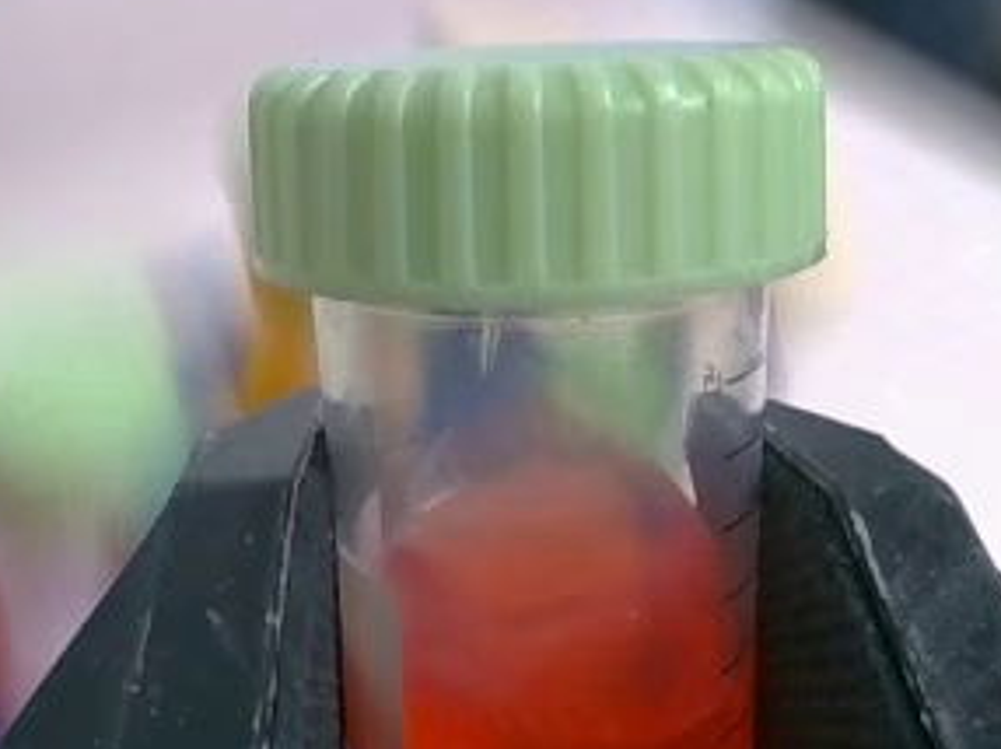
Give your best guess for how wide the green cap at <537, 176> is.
0.5 inches.
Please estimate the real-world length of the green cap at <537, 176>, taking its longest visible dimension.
1.3 inches.
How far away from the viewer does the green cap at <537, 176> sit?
2.8 inches.
